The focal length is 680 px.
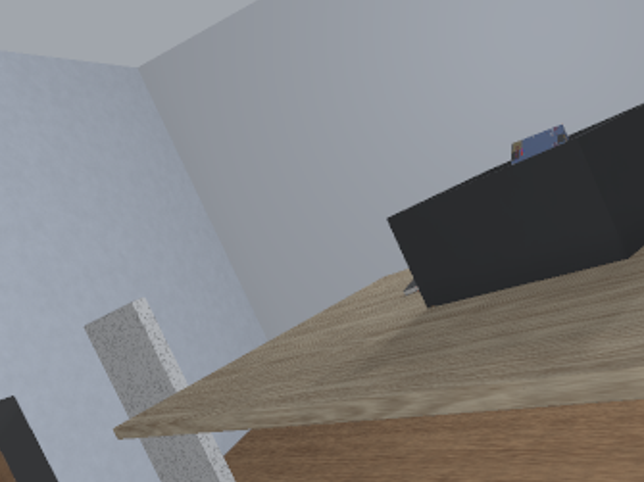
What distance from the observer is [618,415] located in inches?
81.80

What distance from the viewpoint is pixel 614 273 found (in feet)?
2.56

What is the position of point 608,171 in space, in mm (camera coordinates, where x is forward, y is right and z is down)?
(837, 376, -91)

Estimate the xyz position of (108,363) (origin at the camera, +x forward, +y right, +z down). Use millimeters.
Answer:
(2243, -643, 383)

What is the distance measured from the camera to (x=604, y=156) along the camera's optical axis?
84.0 cm

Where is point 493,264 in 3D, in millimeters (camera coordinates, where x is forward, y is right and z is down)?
(995, 261, 35)

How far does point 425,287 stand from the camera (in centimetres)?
112.7

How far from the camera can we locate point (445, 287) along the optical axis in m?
1.09

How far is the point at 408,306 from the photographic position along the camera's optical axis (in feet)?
4.13

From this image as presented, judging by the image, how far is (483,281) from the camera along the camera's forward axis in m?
1.02

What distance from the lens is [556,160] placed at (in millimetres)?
848

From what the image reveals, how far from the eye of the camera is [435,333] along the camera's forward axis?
930 millimetres
